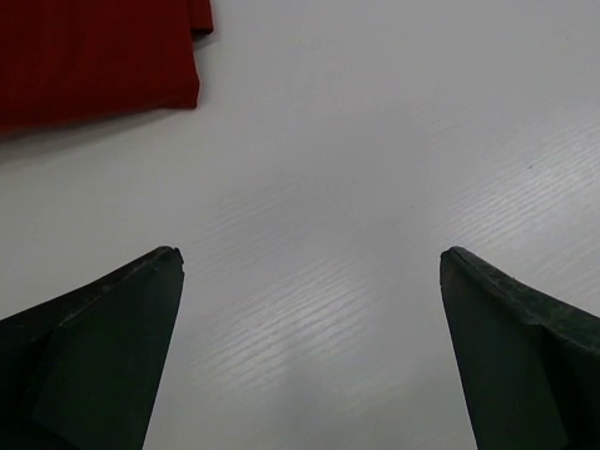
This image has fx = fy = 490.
The distance from the camera to the point at 89,144 is 33.0 centimeters.
The point at 130,206 sits 31.6 centimeters from the camera.
The distance between the camera and the point at 531,439 comes out to 8.5 centimeters.
